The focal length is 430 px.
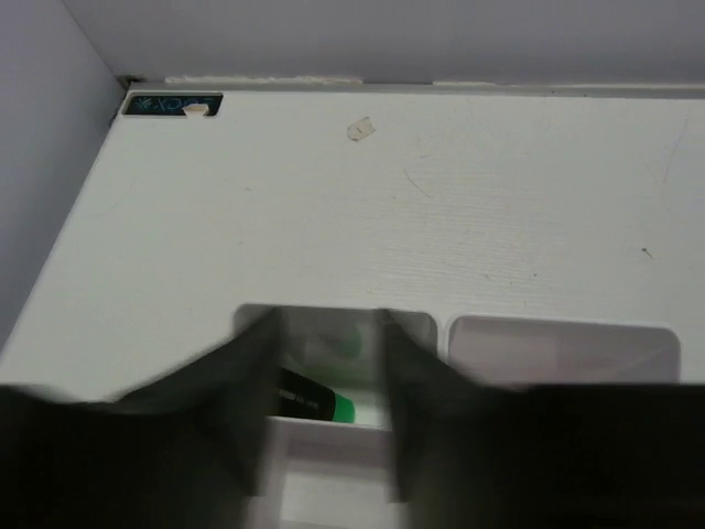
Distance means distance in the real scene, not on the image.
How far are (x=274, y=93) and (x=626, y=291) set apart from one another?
376 mm

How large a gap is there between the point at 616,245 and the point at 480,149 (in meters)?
0.140

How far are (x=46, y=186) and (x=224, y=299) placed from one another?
0.787 ft

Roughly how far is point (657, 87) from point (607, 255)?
0.691ft

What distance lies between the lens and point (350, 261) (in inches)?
14.08

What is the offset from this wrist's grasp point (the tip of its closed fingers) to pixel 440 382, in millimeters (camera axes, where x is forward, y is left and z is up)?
(-67, -24, -5)

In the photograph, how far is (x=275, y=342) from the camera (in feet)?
0.435

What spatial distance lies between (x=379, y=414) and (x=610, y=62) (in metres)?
0.403

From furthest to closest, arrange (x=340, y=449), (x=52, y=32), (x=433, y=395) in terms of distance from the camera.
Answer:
(x=52, y=32), (x=340, y=449), (x=433, y=395)

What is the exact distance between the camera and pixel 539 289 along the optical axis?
33.0 centimetres

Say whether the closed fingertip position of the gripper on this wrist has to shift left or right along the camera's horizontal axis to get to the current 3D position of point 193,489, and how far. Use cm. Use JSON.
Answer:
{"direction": "left", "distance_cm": 1.8}

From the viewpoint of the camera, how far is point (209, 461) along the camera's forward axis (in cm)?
7.1

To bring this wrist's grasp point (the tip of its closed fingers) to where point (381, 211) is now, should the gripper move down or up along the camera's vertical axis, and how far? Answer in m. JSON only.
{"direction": "up", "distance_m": 0.067}

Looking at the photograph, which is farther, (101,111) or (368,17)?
(101,111)

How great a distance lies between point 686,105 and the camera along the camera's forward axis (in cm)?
39.4

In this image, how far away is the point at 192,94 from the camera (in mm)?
470

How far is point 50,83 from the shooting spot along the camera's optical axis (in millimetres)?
430

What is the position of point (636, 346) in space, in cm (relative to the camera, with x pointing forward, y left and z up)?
(18.1, -12.4, -3.3)

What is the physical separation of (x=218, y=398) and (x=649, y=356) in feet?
0.598

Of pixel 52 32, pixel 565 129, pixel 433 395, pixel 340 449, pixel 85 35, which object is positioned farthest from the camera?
pixel 85 35

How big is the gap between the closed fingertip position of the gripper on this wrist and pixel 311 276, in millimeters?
208

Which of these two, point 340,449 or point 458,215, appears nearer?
point 340,449

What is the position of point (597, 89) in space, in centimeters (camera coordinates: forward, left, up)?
(42.2, -25.0, 17.7)

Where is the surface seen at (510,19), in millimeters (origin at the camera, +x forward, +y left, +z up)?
(394, -153, 230)

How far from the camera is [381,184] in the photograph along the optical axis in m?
0.390

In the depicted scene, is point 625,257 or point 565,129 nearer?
point 625,257

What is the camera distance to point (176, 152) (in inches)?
17.06
